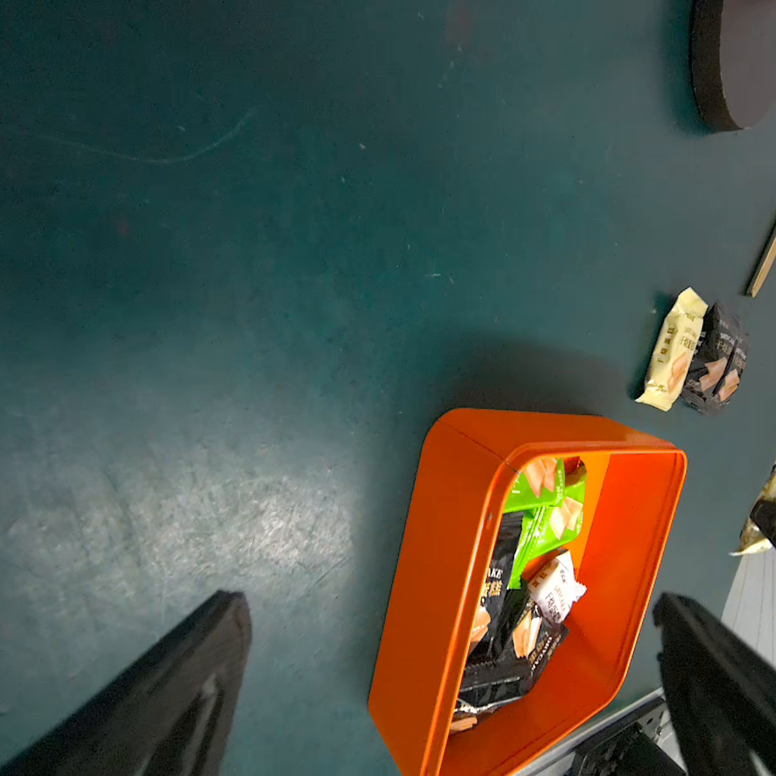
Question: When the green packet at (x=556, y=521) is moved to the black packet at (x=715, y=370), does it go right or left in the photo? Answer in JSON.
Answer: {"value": "right"}

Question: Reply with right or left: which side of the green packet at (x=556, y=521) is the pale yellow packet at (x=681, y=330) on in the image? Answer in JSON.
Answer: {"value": "right"}

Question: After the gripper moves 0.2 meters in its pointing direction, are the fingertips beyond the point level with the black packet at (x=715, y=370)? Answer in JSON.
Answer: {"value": false}

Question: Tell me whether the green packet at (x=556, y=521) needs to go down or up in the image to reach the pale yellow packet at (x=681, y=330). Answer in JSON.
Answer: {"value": "up"}

